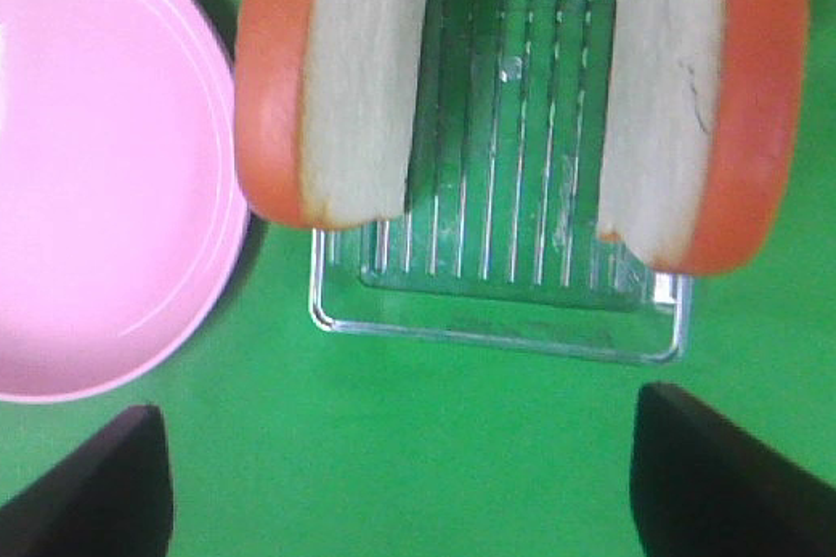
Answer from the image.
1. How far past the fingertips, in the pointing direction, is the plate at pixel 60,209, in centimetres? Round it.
25cm
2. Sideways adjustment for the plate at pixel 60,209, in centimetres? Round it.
14cm to the left
